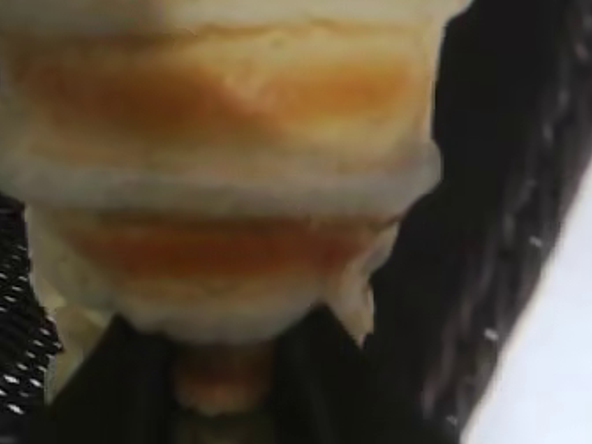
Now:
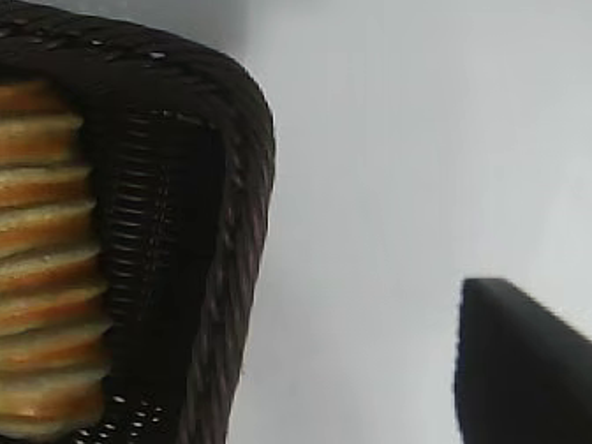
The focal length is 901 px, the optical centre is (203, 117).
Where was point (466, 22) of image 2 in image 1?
out of view
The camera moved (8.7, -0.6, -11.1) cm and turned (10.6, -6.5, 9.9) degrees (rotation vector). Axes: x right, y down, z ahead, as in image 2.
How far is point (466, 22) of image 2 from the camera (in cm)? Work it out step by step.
Match in image 1: out of view, so can't triangulate
Estimated depth ≈ 38.6 cm
